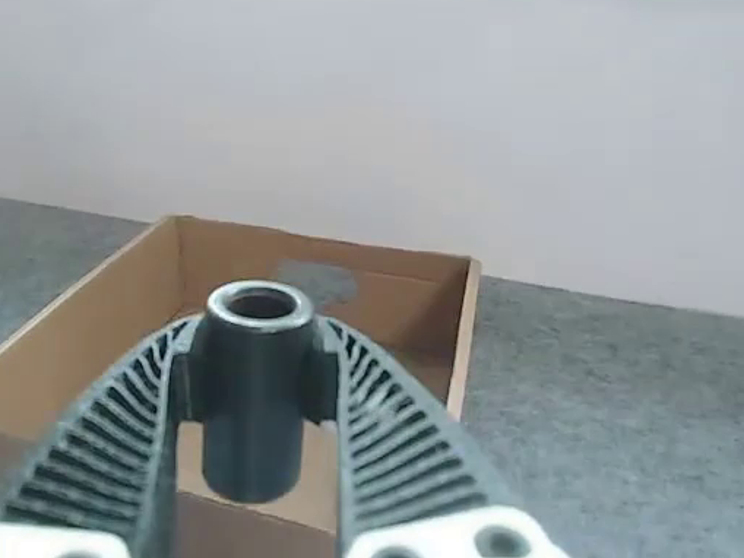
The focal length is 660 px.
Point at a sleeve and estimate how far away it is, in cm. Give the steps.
Pixel: (253, 417)
Endpoints: (258, 503), (264, 281)
Span in the image = √((264 - 258)² + (503 - 281)²) = 222 px
True span ≈ 4.1 cm
Distance from the camera = focal length × true span / span in the image = 660 × 4.1 / 222 = 12.2 cm
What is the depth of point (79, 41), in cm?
50.5
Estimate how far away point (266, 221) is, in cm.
52.1
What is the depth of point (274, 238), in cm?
40.6
